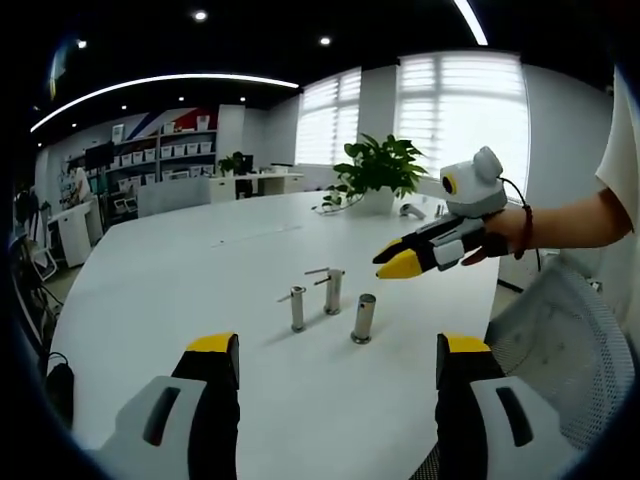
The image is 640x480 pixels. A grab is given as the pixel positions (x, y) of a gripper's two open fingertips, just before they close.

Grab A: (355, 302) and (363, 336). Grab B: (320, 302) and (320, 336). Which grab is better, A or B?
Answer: A

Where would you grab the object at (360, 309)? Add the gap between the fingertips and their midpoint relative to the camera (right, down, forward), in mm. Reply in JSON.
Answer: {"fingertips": [[352, 306], [381, 327]], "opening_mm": 50, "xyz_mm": [38, 88, 244]}

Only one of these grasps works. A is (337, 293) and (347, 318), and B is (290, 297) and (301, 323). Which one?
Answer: B

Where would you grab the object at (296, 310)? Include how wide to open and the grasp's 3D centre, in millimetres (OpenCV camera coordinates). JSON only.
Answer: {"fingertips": [[270, 319], [317, 304]], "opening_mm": 64, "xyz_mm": [-48, 82, 245]}

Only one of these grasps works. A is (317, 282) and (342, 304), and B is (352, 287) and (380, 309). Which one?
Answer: A

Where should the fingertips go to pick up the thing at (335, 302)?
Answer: [[301, 297], [350, 289]]

